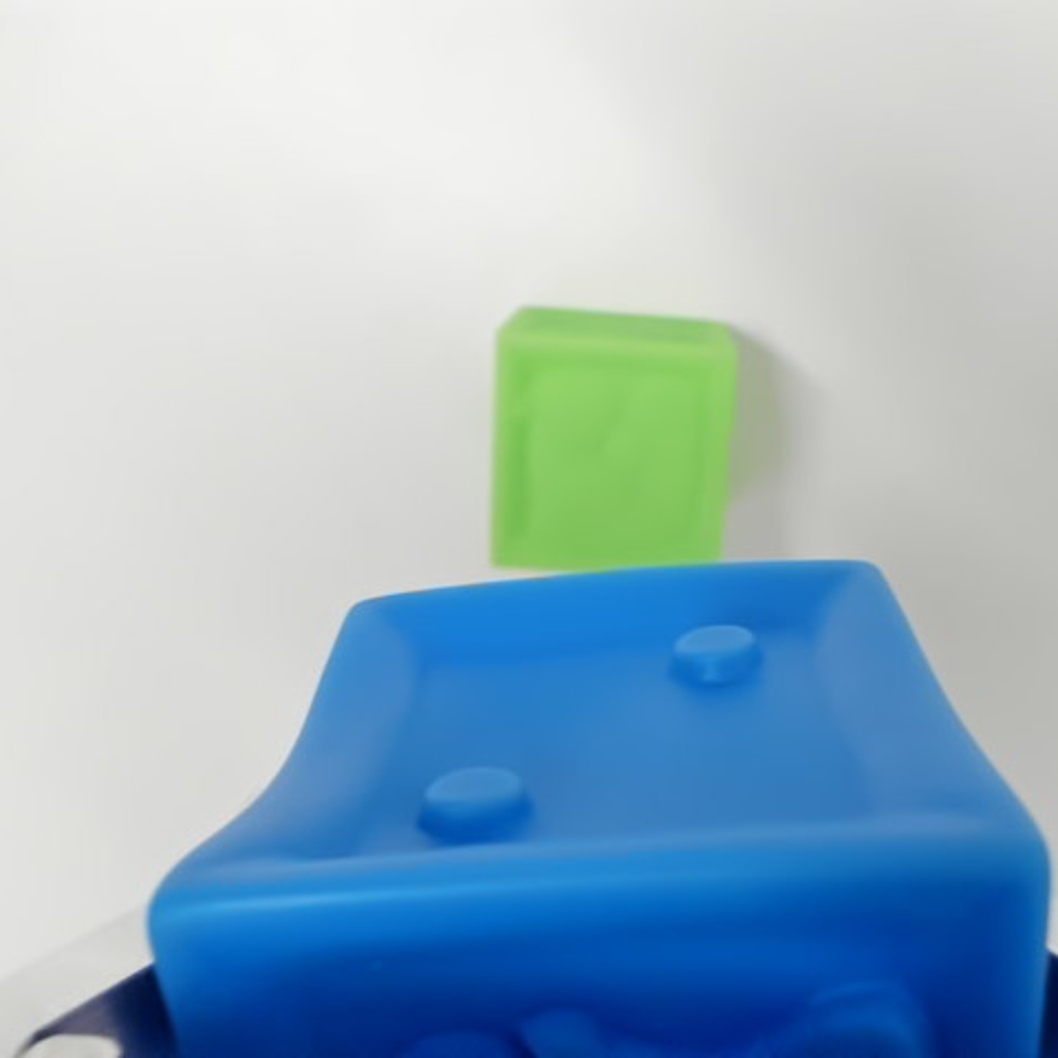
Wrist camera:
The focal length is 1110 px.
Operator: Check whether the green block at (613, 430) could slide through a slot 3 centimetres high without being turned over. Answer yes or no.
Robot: No.
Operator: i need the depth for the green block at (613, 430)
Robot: Its depth is about 25.3 centimetres.
